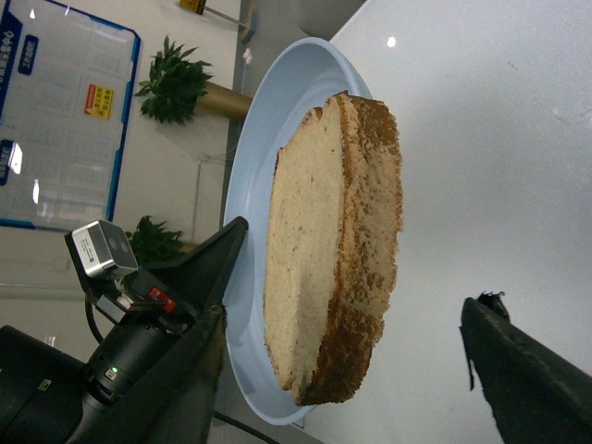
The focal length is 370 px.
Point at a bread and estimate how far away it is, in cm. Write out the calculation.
Position in the image: (336, 207)
Edge pixels: (319, 403), (346, 93)
Size in pixels = √((346 - 319)² + (403 - 93)²) = 311 px
True size ≈ 9.2 cm
Depth = focal length · true size / size in pixels = 370 · 9.2 / 311 = 10.9 cm
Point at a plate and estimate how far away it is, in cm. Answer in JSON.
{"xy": [311, 71], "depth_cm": 20.4}
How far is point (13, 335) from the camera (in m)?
0.250
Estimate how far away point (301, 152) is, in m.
0.148
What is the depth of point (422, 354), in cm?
47.4
